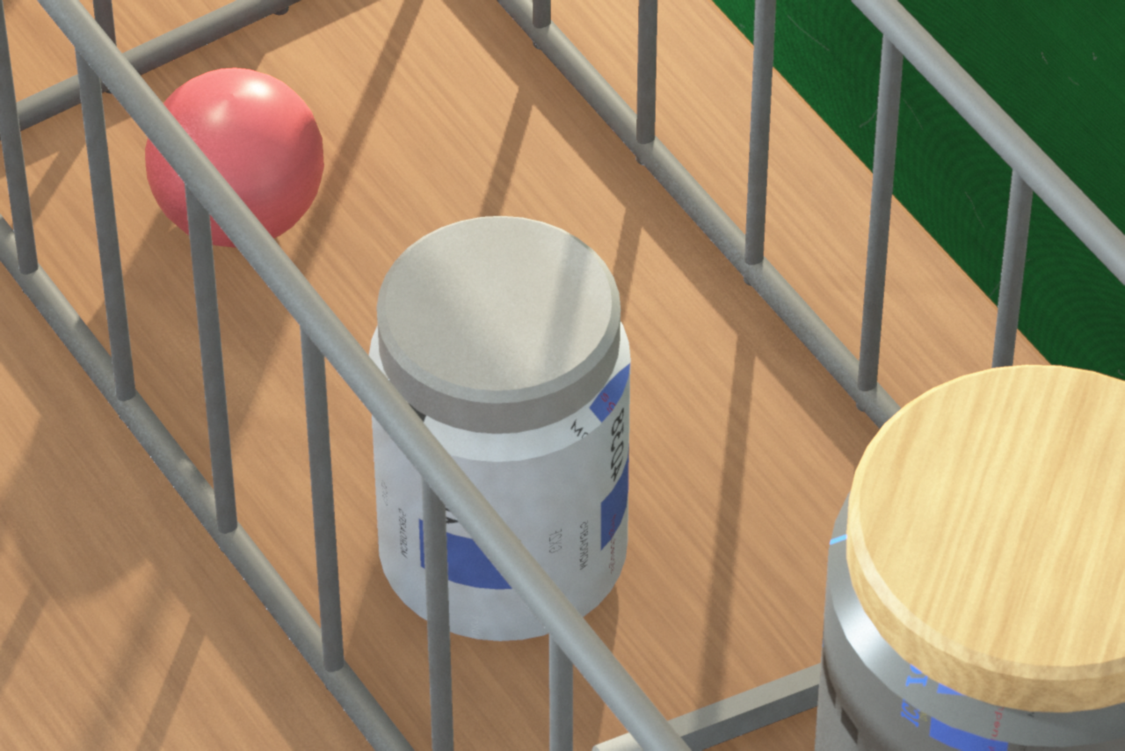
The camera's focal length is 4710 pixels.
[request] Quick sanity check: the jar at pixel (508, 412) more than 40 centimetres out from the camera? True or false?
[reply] True
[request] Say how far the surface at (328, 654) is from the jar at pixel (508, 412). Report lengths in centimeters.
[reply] Looks like 8.6 centimetres.
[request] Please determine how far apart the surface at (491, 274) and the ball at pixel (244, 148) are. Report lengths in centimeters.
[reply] Looks like 12.0 centimetres.
